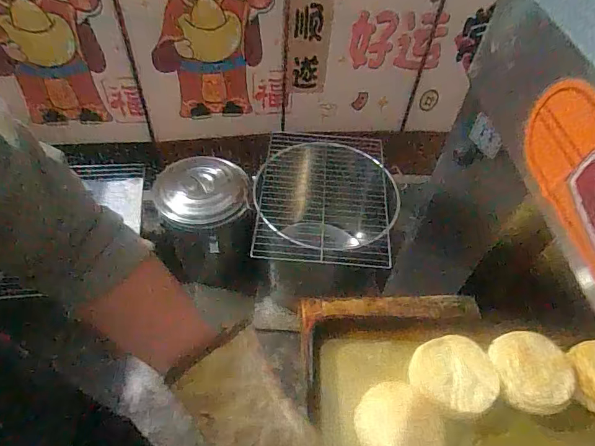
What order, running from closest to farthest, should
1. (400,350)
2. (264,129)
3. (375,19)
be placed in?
(400,350)
(375,19)
(264,129)

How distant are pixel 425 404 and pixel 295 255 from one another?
74.6 cm

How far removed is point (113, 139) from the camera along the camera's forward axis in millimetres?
1572

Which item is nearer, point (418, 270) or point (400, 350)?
point (400, 350)

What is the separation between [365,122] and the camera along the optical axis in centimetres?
186.0

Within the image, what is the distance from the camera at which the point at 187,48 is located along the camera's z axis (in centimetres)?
143.4

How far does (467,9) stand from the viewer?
1389 millimetres

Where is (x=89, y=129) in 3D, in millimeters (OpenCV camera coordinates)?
(-761, -340, 1553)

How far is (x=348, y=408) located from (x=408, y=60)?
137.1cm

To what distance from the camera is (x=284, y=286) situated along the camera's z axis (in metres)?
1.252

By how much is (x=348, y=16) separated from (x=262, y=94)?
0.408 meters

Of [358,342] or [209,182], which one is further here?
[209,182]

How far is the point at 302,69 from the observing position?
1553mm

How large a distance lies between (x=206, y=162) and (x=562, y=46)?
121.9 centimetres

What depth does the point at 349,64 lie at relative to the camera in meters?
1.606

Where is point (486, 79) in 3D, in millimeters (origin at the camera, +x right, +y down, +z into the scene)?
(253, -192, 560)

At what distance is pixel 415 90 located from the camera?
66.81 inches

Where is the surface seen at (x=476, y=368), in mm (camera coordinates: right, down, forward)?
(232, 188, 536)

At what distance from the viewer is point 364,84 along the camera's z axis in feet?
5.561

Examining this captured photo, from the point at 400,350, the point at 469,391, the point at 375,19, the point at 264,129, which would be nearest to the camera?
the point at 469,391

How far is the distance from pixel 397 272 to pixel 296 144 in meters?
0.611

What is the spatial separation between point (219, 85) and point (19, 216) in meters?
1.263

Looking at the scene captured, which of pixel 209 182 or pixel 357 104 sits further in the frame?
pixel 357 104
